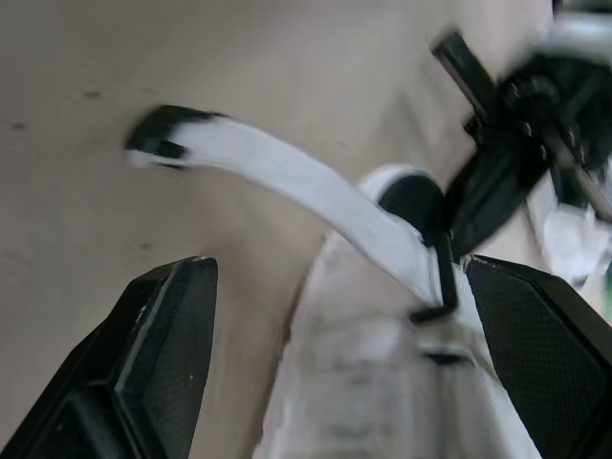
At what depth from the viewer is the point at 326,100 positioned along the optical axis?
16.4cm

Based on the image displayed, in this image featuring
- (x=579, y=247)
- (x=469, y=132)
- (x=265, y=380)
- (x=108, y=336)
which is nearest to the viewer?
(x=108, y=336)

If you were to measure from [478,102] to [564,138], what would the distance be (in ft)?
0.13

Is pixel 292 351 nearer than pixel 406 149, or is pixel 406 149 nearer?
pixel 292 351

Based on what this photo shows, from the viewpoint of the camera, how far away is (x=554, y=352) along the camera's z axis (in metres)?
0.07

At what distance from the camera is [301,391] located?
0.13 meters

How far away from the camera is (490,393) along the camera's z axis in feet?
0.30

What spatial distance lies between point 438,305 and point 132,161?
0.10m

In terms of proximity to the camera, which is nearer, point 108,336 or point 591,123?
point 108,336

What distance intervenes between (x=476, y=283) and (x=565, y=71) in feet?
0.38

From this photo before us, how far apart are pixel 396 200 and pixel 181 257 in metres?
0.09

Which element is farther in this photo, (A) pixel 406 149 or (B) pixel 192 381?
(A) pixel 406 149

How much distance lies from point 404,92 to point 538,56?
2.49 inches

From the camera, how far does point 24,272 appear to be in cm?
9.2

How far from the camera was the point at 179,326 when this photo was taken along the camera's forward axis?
0.231ft

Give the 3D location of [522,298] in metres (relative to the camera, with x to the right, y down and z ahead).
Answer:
(0.044, 0.014, 0.076)

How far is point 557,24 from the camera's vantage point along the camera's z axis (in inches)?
6.28

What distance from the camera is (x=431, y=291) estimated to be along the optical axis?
108 mm

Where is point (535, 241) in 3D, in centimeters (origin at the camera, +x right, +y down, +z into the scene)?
(21.0, 1.0, 34.4)

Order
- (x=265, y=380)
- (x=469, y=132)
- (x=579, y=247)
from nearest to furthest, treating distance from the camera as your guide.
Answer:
(x=265, y=380) → (x=469, y=132) → (x=579, y=247)

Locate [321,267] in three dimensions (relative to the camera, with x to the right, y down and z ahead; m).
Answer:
(0.006, 0.016, 0.159)

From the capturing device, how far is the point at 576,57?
0.15m

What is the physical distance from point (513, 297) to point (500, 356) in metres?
0.02
